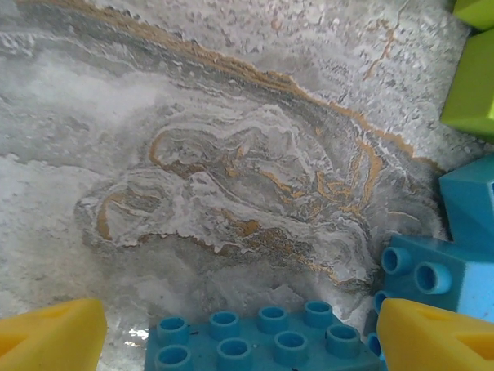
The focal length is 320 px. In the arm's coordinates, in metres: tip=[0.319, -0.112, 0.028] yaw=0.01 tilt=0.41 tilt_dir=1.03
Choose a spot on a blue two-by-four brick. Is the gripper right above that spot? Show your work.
Blue two-by-four brick: pixel (257, 355)
Where the gripper would land: (235, 306)
Error right in the picture ≈ 0.003 m
Error up in the picture ≈ -0.008 m
Picture right, in the arm's axes = (cos(yaw), sin(yaw)) = (cos(0.01), sin(0.01)) = (1.000, 0.010)
Picture up, in the arm's axes = (-sin(yaw), cos(yaw)) = (-0.010, 1.000)
Move = error right * picture right + error up * picture up = 0.003 * (1.000, 0.010) + (-0.008) * (-0.010, 1.000) = (0.003, -0.008) m
New position = tip + move = (0.319, -0.112) + (0.003, -0.008) = (0.322, -0.120) m
Length of the move = sqrt(0.003^2 + (-0.008)^2) = 0.009 m
Lined up (within 0.02 m)? 0.009 < 0.02, so yes
